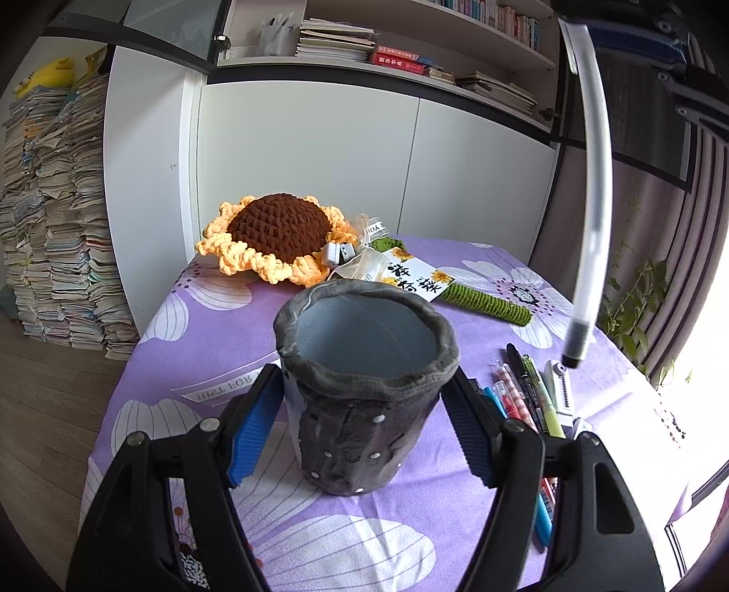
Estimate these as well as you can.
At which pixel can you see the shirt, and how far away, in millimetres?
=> No shirt in this image.
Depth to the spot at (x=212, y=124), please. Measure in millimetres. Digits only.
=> 472
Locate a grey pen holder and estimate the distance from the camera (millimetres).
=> (x=364, y=392), 79 millimetres
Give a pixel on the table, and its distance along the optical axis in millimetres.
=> (x=196, y=328), 225 millimetres
